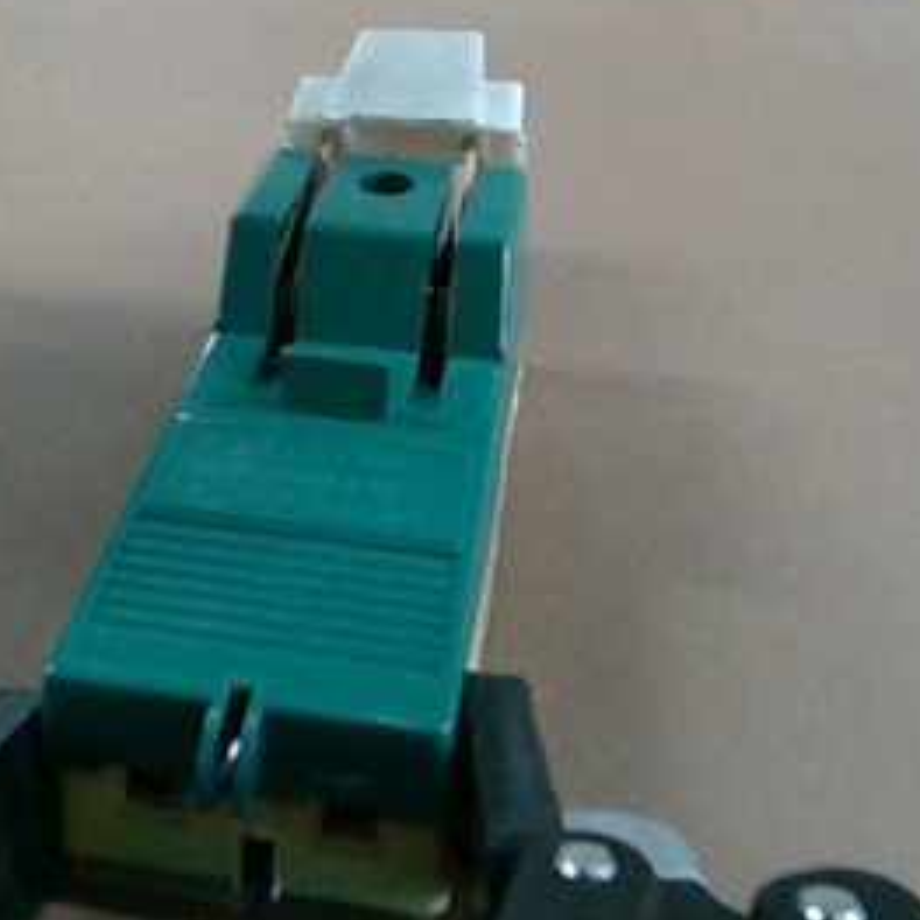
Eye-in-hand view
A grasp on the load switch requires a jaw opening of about 4.4 centimeters.
